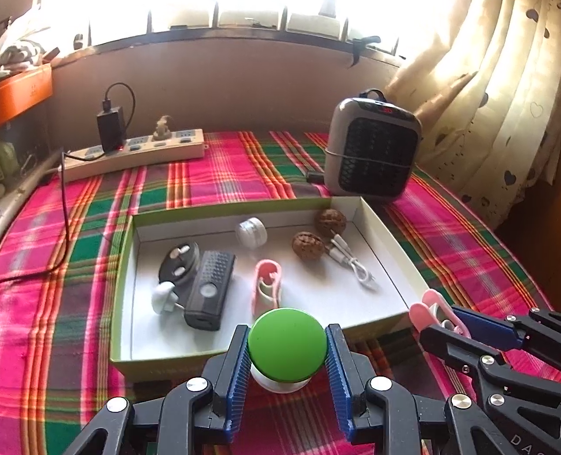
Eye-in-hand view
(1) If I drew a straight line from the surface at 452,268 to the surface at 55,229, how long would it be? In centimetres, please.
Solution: 47.9 cm
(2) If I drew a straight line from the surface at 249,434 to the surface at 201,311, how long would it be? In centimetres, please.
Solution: 8.8 cm
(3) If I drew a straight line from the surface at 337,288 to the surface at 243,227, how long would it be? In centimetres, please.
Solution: 9.8 cm
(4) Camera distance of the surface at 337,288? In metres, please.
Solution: 0.228 m
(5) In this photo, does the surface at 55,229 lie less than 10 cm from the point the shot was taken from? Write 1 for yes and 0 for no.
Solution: 0
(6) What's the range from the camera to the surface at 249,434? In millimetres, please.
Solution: 129 mm
